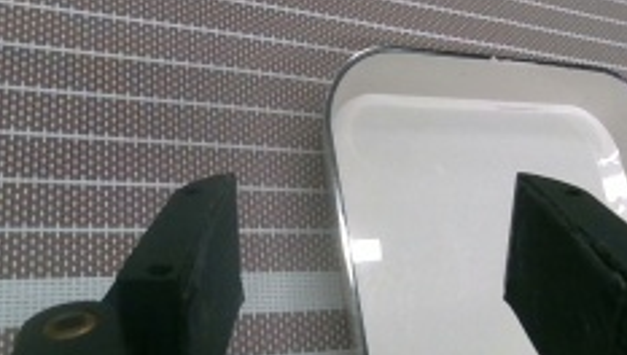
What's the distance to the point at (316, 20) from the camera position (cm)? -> 20.0
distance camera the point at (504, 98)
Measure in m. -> 0.220
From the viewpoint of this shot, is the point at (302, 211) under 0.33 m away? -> yes
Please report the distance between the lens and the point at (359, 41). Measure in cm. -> 20.5
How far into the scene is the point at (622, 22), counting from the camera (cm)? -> 27.5
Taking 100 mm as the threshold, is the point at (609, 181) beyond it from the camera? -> yes
